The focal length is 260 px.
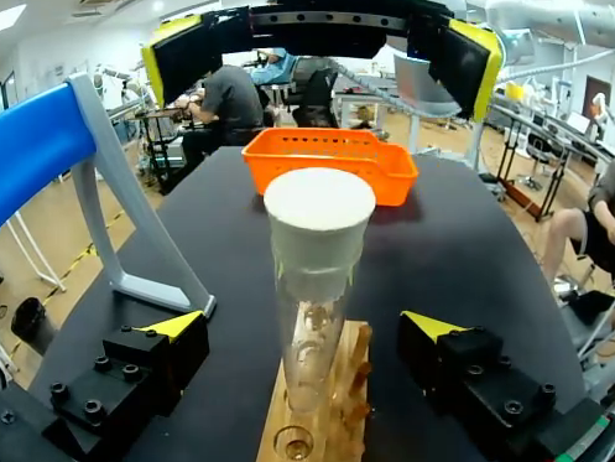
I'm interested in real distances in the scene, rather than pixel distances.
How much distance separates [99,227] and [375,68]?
3875 millimetres

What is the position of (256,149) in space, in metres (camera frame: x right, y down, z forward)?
(-0.094, -0.151, 0.464)

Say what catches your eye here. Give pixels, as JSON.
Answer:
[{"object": "glass", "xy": [306, 332]}, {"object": "white stopper", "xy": [318, 214]}]

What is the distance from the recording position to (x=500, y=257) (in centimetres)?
33.1

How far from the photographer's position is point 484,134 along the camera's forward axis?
351.4 centimetres

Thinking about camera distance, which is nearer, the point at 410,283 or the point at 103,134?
the point at 103,134

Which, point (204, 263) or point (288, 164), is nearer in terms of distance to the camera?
point (204, 263)

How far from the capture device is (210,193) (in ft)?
1.593

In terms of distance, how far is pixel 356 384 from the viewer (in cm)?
17.6

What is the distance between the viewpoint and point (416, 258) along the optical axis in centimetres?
34.0

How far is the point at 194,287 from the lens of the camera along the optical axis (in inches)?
10.07

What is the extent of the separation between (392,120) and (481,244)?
153.69 inches

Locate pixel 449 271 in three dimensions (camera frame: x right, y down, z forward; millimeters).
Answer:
(193, 57, 317)

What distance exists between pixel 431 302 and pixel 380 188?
206 millimetres

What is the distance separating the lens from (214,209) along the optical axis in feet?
1.440

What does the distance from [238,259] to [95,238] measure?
19.2 centimetres

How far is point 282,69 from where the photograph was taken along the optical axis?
1938 millimetres
